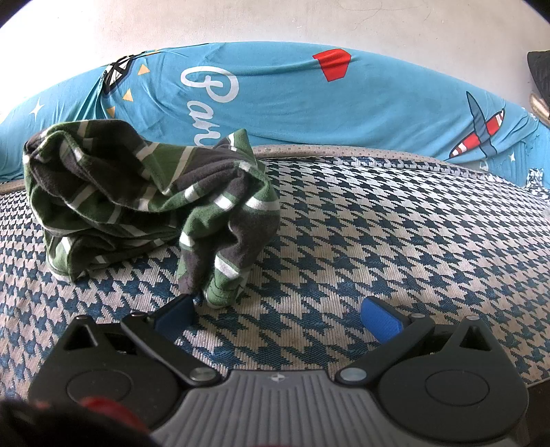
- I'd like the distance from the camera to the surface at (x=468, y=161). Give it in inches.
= 15.1
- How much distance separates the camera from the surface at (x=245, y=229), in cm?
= 13.2
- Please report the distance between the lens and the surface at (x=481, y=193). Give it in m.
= 0.301
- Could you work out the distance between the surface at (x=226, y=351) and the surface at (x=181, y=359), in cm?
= 7.8
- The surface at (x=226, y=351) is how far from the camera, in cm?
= 13.4
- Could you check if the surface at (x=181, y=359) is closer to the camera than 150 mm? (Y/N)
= Y
